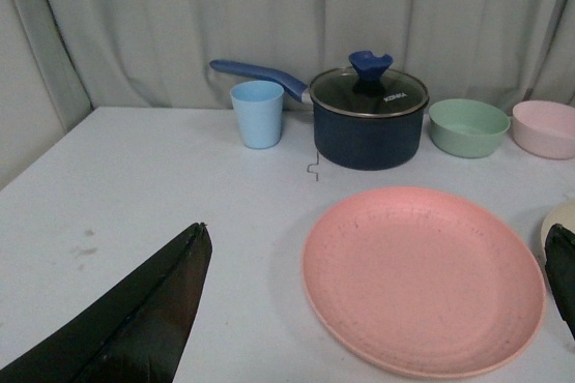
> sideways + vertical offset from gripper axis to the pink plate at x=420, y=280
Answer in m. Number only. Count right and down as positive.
[+0.081, +0.260]
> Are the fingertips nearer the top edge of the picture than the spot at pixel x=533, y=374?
yes
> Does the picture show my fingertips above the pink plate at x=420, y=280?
yes
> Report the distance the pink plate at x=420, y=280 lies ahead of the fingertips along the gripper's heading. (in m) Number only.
0.212
